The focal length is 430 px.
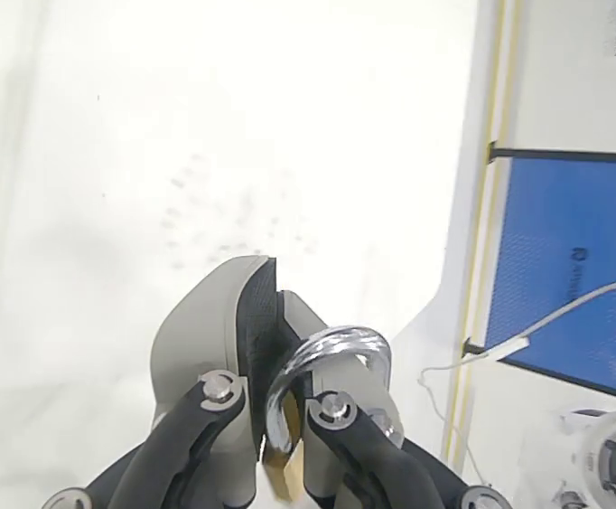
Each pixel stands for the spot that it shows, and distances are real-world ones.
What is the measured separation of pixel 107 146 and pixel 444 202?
0.443 meters

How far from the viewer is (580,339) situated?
2.740 meters

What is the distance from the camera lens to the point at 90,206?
0.598 feet

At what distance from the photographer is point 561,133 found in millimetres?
2545

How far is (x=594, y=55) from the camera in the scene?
2.354 metres

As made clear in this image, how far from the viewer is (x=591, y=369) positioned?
9.036ft

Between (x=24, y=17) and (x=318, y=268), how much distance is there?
23.9 centimetres

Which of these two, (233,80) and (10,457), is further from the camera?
(233,80)

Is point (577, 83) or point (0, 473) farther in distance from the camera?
point (577, 83)

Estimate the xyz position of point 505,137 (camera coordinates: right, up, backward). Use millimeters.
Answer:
(1205, 708, -2753)

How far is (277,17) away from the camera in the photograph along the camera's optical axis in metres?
0.252

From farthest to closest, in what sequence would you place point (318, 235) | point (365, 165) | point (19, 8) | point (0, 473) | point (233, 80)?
point (365, 165)
point (318, 235)
point (233, 80)
point (0, 473)
point (19, 8)

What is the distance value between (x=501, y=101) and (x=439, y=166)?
8.411 feet

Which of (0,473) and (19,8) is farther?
(0,473)

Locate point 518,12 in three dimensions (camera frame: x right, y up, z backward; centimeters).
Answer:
(116.7, 134.4, -253.2)

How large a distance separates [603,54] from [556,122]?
0.383m

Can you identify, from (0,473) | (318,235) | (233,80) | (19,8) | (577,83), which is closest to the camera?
(19,8)

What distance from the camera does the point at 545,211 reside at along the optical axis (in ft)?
8.827

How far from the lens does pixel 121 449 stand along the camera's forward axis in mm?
222

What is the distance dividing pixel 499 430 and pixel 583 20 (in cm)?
275.5

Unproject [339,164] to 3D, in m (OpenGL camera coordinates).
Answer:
(0.023, 0.067, -0.335)

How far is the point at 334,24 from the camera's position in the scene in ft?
0.970

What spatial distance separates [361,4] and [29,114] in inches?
9.59
